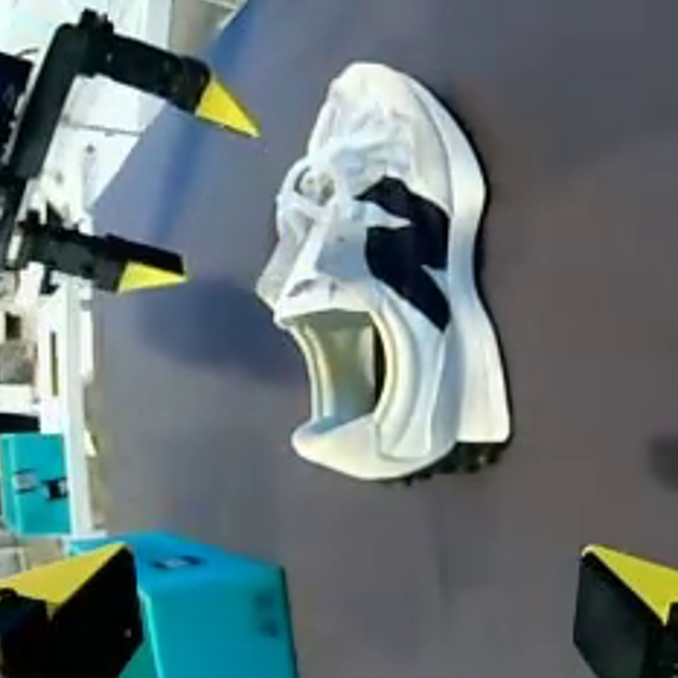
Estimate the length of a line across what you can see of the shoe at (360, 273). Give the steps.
Real size ≈ 13.5 cm
Opposite edges: (256, 285), (473, 261)
Apparent size = √((473 - 256)² + (285 - 261)²) = 218 px
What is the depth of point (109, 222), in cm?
108.3
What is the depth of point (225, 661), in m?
0.500
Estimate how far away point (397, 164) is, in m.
0.374
